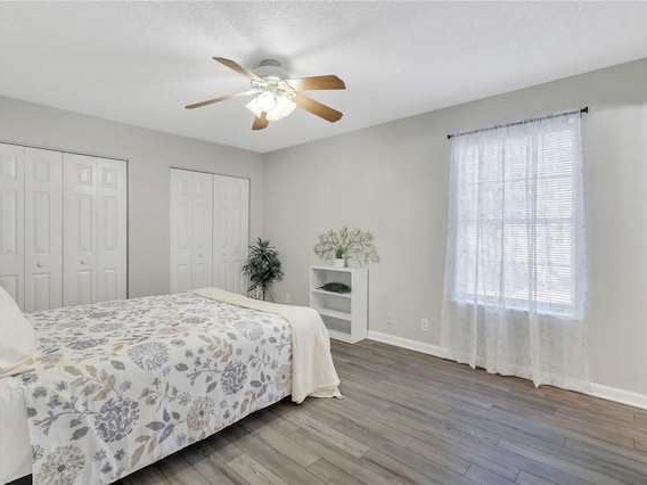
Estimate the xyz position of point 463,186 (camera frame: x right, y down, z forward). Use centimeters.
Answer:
(139, -57, 341)

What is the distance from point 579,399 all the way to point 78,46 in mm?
4557

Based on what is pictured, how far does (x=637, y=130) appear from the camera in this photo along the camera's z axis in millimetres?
2620

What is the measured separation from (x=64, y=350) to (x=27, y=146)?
2607 mm

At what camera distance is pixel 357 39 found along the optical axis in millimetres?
2241

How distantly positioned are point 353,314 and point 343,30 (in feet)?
9.63

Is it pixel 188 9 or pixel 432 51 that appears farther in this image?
pixel 432 51

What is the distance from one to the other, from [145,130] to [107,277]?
182 cm

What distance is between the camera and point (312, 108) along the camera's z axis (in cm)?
262

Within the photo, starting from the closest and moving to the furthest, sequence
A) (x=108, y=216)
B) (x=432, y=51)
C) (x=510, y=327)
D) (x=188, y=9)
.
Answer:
(x=188, y=9) < (x=432, y=51) < (x=510, y=327) < (x=108, y=216)

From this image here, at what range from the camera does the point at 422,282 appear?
3765mm

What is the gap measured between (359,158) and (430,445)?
3.20 metres

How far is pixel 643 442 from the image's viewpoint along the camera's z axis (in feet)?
7.13

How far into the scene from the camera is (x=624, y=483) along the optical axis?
182 cm

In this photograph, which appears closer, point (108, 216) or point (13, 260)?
point (13, 260)

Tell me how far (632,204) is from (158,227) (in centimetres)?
473

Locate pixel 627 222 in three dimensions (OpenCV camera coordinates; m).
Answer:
(2.32, -0.15, 2.65)

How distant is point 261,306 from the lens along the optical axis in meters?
2.88

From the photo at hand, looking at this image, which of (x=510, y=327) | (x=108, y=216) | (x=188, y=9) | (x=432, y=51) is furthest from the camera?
(x=108, y=216)

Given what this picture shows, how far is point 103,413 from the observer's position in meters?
1.62

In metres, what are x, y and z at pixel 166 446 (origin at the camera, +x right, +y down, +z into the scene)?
(-0.88, 1.14, 1.86)

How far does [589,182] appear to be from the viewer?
2.79 meters

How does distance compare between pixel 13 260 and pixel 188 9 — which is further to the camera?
pixel 13 260
